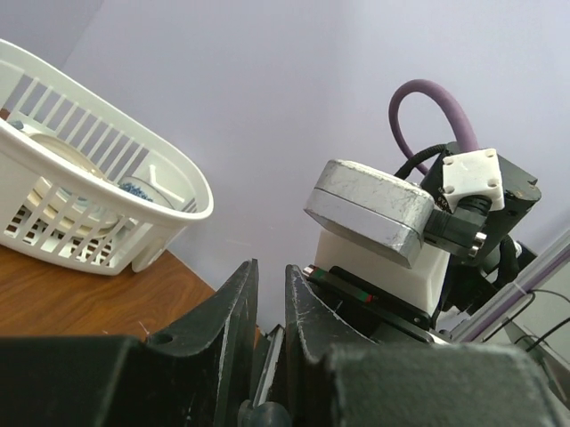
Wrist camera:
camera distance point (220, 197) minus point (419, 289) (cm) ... 61.5
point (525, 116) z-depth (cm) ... 65.2
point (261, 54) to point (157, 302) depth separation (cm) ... 12.8
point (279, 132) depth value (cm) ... 72.0
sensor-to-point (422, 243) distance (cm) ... 12.4
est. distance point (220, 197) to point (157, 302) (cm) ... 27.4
